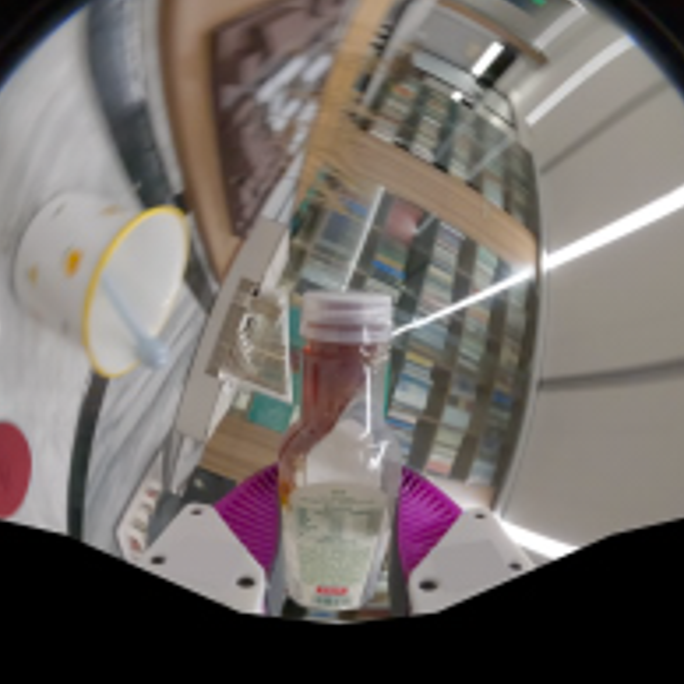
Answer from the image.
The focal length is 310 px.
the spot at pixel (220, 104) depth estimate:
0.206 m.
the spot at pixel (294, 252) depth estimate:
2.394 m.
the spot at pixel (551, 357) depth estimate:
2.604 m.
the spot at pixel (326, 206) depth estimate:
2.476 m.
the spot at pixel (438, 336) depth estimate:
2.495 m.
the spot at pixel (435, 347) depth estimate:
2.470 m.
